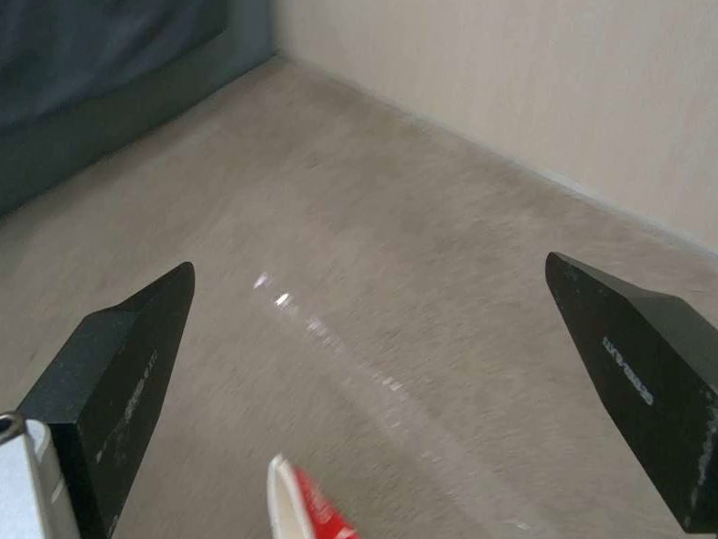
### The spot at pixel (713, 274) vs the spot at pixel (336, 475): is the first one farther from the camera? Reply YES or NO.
YES

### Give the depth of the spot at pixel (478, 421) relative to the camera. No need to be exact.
Looks like 487 mm.

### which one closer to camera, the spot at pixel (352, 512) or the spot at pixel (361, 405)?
The spot at pixel (352, 512), it seems.

